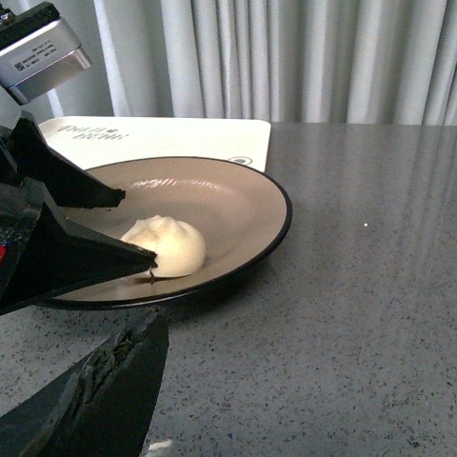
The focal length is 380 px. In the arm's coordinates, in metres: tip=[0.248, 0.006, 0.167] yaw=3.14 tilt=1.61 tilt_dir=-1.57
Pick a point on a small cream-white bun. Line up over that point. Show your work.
Small cream-white bun: pixel (180, 247)
Going straight down, the gripper lands: below the picture
Offset right in the picture ≈ -0.071 m
Offset up in the picture ≈ 0.120 m
Picture right, in the arm's axes = (cos(yaw), sin(yaw)) = (cos(3.14), sin(3.14)) = (-1.000, 0.002)
Picture up, in the arm's axes = (-sin(yaw), cos(yaw)) = (-0.002, -1.000)
Move = offset right × picture right + offset up × picture up = -0.071 × (-1.000, 0.002) + 0.120 × (-0.002, -1.000) = (0.071, -0.120) m
Target = tip + move = (0.248, 0.006) + (0.071, -0.120) = (0.319, -0.114) m
Distance to move = √(0.071² + (-0.120)²) = 0.139 m
Lined up before the move (within 0.02 m)? 0.139 ≥ 0.02, so no
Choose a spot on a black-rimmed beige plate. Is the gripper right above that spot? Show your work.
Black-rimmed beige plate: pixel (239, 208)
Going straight down, the gripper lands: below the picture
Offset right in the picture ≈ -0.049 m
Offset up in the picture ≈ 0.231 m
Picture right, in the arm's axes = (cos(yaw), sin(yaw)) = (cos(3.14), sin(3.14)) = (-1.000, 0.002)
Picture up, in the arm's axes = (-sin(yaw), cos(yaw)) = (-0.002, -1.000)
Move = offset right × picture right + offset up × picture up = -0.049 × (-1.000, 0.002) + 0.231 × (-0.002, -1.000) = (0.049, -0.231) m
Target = tip + move = (0.248, 0.006) + (0.049, -0.231) = (0.297, -0.225) m
Distance to move = √(0.049² + (-0.231)²) = 0.236 m
Lined up (within 0.02 m)? 0.236 ≥ 0.02, so no
